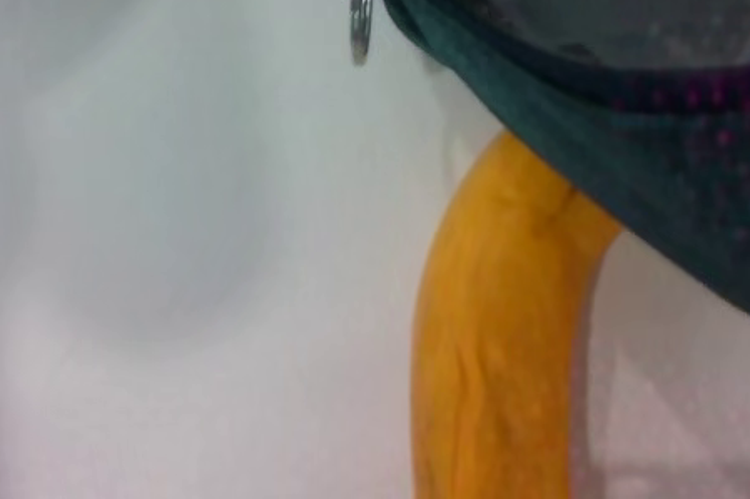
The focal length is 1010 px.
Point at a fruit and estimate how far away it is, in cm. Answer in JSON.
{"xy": [501, 349], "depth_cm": 23.5}
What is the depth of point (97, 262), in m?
0.28
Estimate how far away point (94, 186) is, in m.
0.28
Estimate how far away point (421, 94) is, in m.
0.27
